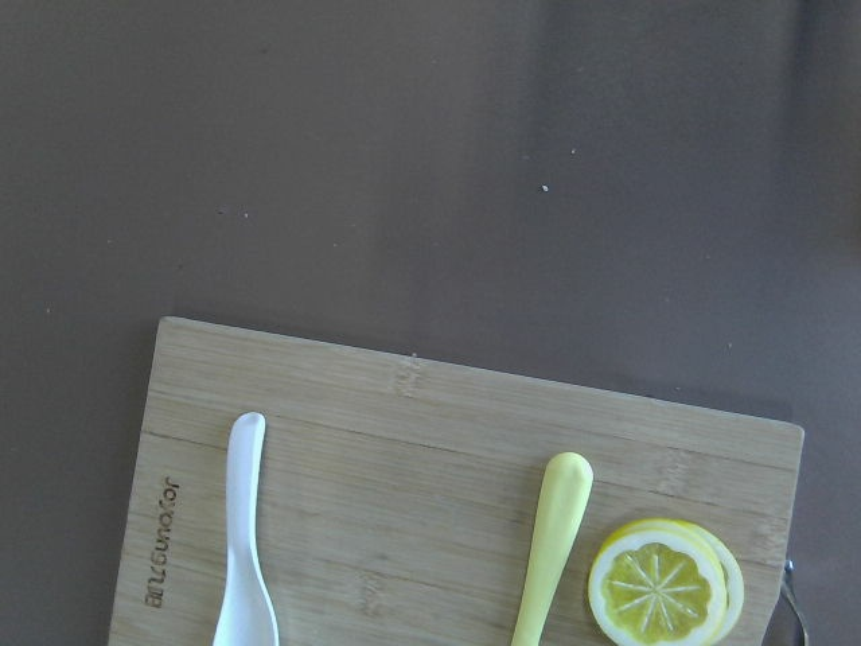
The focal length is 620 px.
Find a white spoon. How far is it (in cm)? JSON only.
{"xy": [246, 622], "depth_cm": 31.7}
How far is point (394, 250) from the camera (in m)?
0.34
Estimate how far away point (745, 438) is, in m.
0.29
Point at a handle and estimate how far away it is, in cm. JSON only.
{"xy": [249, 429], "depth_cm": 32.0}
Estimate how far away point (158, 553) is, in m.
0.34
